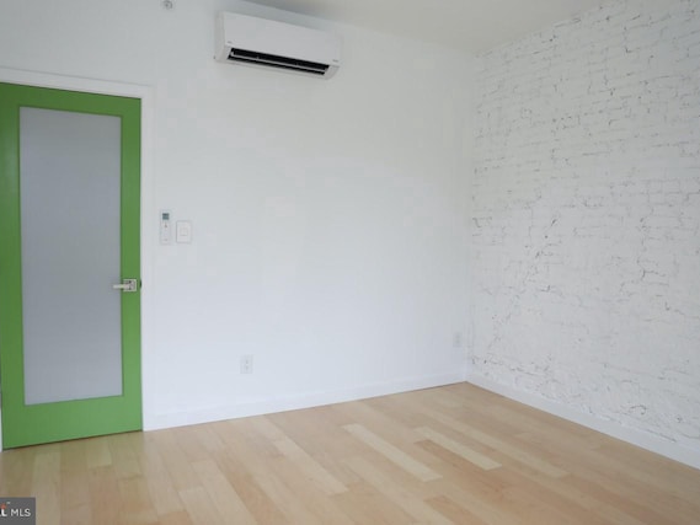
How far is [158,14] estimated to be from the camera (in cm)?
343

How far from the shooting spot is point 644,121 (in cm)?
350

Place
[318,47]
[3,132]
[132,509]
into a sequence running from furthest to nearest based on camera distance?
1. [318,47]
2. [3,132]
3. [132,509]

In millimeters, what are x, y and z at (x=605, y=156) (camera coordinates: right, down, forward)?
(1822, -753, 3725)

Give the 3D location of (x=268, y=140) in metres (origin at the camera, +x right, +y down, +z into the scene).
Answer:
(-0.60, -0.91, 3.87)

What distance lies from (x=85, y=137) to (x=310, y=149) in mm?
1571

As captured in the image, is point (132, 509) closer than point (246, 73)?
Yes

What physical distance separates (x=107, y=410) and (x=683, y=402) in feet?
12.2

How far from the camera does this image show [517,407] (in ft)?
14.0

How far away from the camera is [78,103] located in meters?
3.24

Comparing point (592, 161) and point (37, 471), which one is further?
point (592, 161)

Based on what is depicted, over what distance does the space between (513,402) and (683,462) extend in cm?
132

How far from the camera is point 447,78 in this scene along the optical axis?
4.70 meters

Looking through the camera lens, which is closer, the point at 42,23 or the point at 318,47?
the point at 42,23

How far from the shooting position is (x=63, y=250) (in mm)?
3268

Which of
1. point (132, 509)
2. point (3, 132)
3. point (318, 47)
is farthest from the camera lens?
point (318, 47)

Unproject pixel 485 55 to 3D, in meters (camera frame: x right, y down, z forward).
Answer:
(1.23, -1.89, 4.76)

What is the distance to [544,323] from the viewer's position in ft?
13.8

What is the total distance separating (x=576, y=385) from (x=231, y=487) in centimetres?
262

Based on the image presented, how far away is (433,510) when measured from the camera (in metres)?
2.66

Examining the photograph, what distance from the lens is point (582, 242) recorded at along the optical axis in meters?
3.89

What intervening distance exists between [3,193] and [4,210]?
0.34ft

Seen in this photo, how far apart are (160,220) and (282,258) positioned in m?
0.93
